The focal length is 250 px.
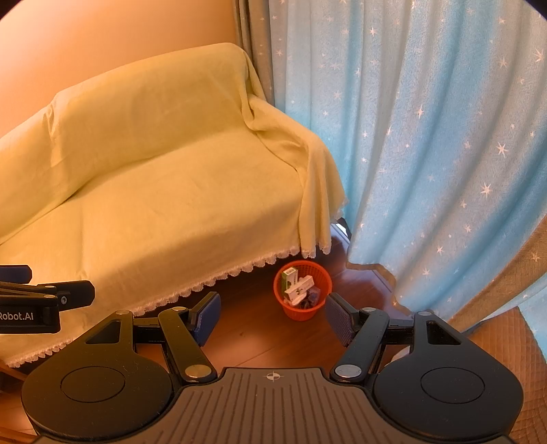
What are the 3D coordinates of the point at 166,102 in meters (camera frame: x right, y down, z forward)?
(-0.382, -0.514, 0.877)

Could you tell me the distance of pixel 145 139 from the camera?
0.926 m

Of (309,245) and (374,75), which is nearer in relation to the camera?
(374,75)

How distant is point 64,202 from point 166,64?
2.287 ft

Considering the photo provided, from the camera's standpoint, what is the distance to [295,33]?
733 millimetres

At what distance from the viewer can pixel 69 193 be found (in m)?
0.827

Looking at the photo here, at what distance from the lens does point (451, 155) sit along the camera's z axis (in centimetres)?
52.8

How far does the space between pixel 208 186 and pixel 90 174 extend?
0.514 meters

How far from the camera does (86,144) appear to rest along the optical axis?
2.565ft

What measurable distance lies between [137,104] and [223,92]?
0.360 meters

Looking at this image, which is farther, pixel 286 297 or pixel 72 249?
pixel 286 297

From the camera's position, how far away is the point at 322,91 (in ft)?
2.594

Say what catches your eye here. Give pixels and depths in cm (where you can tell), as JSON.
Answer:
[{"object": "yellow cover", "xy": [154, 191], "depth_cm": 86.1}, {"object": "green-and-white box", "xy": [288, 277], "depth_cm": 94.8}, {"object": "orange mesh basket", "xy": [321, 278]}]

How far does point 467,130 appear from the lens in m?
0.451

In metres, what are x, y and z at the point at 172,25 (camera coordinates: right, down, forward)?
(-0.410, -0.934, 0.824)

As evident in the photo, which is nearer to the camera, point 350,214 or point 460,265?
point 460,265

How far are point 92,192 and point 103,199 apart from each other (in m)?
0.089

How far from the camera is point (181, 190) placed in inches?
34.11
